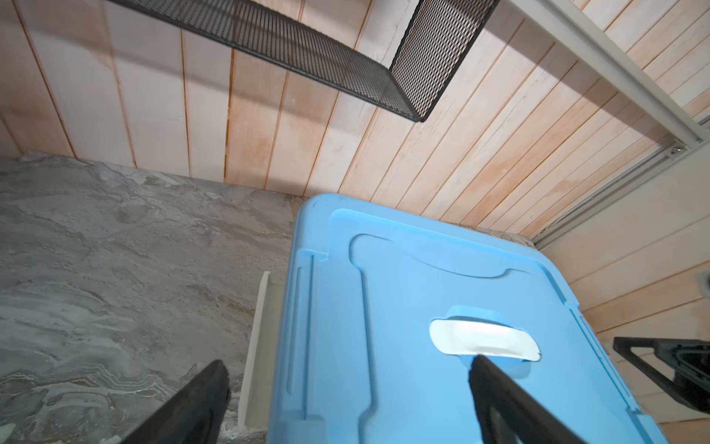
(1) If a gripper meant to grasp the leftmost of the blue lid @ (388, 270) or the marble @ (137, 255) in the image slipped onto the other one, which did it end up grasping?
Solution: the blue lid
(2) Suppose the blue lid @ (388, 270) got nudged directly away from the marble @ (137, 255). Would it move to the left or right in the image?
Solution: right
